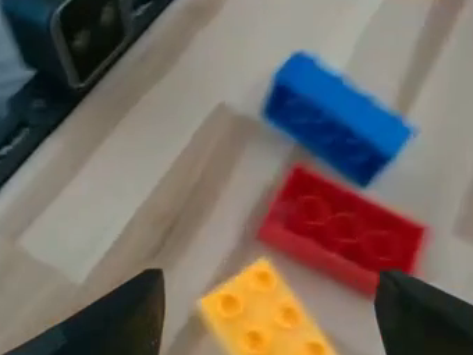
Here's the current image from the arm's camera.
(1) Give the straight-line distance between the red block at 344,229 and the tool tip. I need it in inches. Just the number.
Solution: 3
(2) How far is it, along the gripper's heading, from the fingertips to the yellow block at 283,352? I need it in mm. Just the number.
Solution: 36
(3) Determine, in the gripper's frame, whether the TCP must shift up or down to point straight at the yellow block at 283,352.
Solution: down
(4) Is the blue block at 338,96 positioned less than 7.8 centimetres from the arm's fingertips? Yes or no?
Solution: no
